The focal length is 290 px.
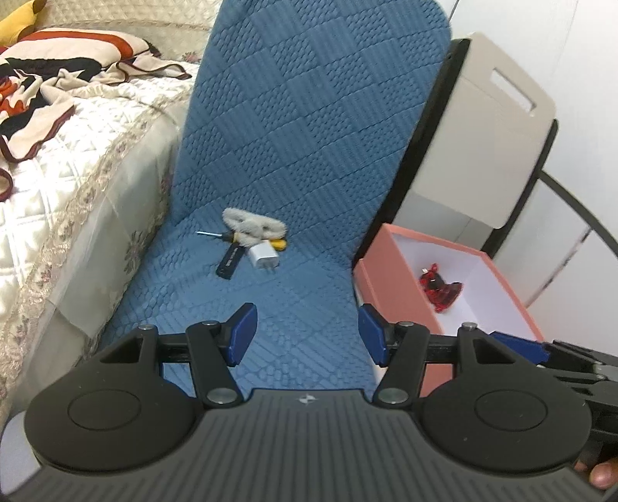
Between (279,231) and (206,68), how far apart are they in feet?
0.998

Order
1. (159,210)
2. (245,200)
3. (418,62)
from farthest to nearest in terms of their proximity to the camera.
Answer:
(245,200) > (159,210) > (418,62)

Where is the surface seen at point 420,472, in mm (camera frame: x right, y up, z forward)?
(20, -40, 38)

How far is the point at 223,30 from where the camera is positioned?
31.5 cm

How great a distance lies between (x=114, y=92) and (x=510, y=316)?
3.026ft

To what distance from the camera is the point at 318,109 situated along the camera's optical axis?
407mm

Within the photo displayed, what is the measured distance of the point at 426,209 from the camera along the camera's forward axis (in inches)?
41.03

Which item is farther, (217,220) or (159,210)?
(217,220)

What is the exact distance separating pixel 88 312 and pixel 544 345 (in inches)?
16.86

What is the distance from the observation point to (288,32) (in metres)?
0.334

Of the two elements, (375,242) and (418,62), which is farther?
(375,242)

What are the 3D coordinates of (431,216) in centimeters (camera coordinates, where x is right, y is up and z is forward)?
(44.3, 12.8, 101.0)

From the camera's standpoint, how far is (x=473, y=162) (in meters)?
0.476

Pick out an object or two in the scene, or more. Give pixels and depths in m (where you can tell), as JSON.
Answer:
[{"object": "quilted cover", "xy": [58, 185]}, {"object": "yellow-handled screwdriver", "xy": [231, 236], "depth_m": 0.502}, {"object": "pink box", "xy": [389, 286], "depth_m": 0.451}, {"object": "red toy", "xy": [440, 288], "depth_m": 0.544}, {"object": "black stick", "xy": [231, 262], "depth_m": 0.461}, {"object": "white charger plug", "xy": [264, 255], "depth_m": 0.477}]

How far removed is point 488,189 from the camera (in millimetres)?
514

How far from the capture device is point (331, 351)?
1.332 feet

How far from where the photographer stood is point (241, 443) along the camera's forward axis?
0.046 meters

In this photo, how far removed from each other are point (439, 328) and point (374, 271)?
0.195 metres
